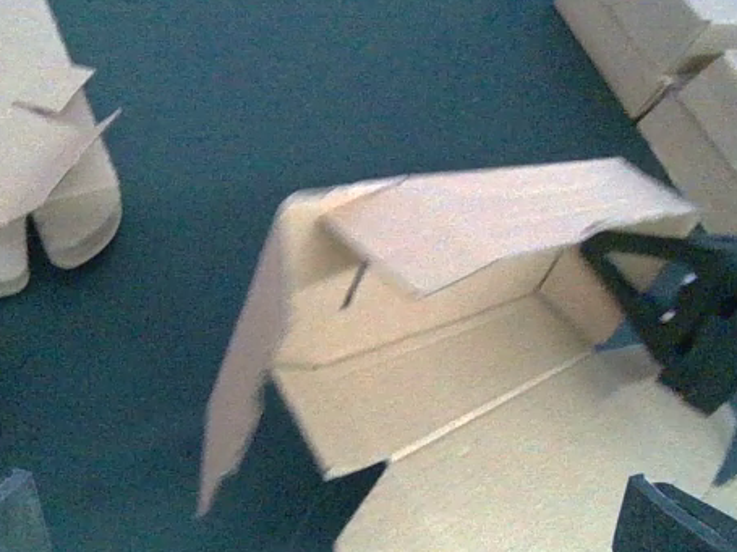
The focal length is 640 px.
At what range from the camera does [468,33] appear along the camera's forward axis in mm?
673

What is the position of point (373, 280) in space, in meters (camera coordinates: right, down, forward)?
(0.002, 0.002, 0.251)

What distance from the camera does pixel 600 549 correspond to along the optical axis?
0.256 meters

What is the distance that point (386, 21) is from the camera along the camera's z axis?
25.13 inches

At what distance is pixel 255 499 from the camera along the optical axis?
359mm

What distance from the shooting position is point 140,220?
427mm

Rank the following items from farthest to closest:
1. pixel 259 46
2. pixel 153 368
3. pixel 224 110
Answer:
pixel 259 46
pixel 224 110
pixel 153 368

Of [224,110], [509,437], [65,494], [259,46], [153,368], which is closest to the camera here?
[509,437]

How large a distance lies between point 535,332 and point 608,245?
0.193 ft

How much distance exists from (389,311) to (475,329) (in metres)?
0.069

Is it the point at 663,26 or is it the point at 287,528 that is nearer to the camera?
the point at 287,528

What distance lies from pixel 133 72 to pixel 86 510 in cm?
33.6

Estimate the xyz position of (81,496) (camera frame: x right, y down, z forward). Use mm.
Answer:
(-155, 119, 329)

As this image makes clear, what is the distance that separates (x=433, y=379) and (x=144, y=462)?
0.178m

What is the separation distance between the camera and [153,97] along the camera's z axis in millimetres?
489

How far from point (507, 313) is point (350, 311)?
0.416 ft

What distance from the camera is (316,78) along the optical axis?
56.0cm

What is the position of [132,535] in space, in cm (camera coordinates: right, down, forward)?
(-12.7, 13.9, 32.8)

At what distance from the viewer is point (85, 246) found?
0.393 m

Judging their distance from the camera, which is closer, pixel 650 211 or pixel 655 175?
pixel 650 211

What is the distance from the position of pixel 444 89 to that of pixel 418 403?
0.410m

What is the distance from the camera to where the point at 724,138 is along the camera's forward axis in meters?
0.589

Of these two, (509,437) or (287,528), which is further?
(287,528)
